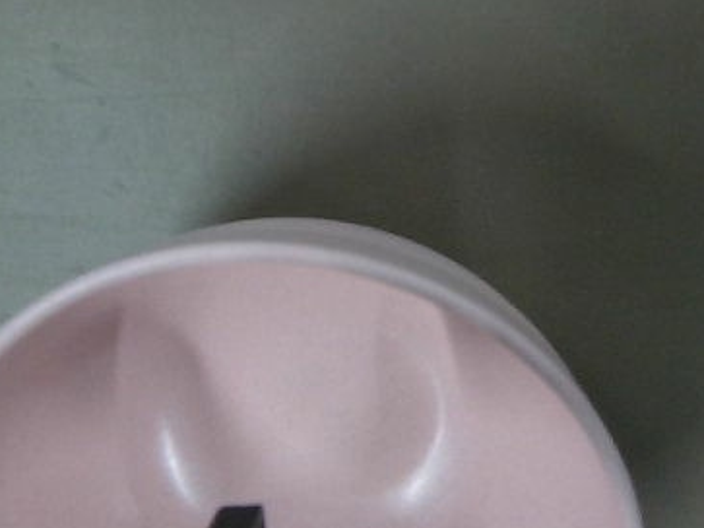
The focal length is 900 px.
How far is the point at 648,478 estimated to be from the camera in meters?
0.201

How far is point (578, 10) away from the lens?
6.49 inches

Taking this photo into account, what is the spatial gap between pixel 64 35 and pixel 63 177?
0.029 meters

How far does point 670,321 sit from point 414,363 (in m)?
0.055

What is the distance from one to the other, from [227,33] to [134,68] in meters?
0.020

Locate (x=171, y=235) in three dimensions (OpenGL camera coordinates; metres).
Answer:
(-0.038, 0.006, -0.195)

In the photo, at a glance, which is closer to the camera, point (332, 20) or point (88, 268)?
point (332, 20)

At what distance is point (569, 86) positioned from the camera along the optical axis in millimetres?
170

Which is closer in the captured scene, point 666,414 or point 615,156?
point 615,156

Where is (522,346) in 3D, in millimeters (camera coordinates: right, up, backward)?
(30, -15, -158)

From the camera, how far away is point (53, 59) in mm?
183

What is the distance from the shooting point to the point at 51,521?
187mm

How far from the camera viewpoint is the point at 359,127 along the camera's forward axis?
0.589 ft

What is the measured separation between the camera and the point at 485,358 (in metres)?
0.183

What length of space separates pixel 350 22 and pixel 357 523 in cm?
11.1

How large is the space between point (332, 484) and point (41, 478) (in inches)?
2.37

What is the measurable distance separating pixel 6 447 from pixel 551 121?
0.386 feet

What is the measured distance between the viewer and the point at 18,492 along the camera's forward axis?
0.584 ft

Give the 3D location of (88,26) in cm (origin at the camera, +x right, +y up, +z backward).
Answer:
(-5.1, 4.6, -17.9)

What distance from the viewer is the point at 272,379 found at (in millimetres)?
198
